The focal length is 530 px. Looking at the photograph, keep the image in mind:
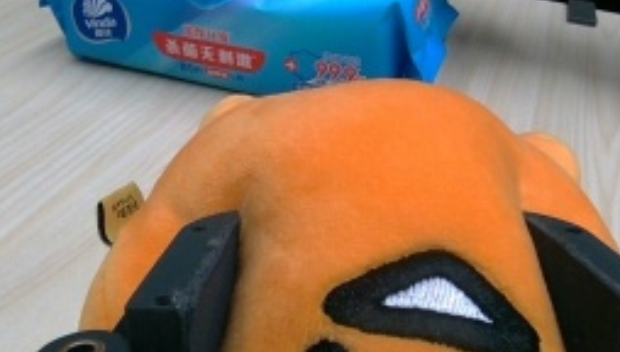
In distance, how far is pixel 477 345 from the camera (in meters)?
0.073

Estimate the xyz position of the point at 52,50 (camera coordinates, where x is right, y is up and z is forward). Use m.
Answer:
(-0.151, 0.073, 0.324)

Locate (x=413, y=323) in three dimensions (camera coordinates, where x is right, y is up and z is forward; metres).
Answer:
(0.015, -0.021, 0.075)

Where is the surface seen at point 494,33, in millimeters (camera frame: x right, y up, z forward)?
(128, 99, 370)

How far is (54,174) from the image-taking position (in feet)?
0.771

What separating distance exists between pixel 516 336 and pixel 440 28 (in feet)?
0.832

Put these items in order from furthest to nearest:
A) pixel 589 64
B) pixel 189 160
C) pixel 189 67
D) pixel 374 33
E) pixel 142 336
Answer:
1. pixel 589 64
2. pixel 189 67
3. pixel 374 33
4. pixel 189 160
5. pixel 142 336

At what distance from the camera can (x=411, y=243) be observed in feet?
0.268

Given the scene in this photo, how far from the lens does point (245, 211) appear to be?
3.79 inches

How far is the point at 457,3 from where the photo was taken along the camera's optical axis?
0.409m

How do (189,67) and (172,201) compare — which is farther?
(189,67)

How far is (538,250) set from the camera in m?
0.088

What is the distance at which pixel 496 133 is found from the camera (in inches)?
4.30

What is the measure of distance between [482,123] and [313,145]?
35 millimetres

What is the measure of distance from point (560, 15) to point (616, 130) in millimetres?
157

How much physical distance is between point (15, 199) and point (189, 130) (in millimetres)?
81

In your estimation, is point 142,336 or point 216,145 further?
point 216,145

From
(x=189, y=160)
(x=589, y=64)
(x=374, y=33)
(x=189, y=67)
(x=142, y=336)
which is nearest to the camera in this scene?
(x=142, y=336)

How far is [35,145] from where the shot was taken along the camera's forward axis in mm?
251

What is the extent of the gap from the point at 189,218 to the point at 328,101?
0.119ft

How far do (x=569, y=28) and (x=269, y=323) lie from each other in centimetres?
38.4

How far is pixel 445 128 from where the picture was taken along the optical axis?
0.098m

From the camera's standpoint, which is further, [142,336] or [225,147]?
[225,147]
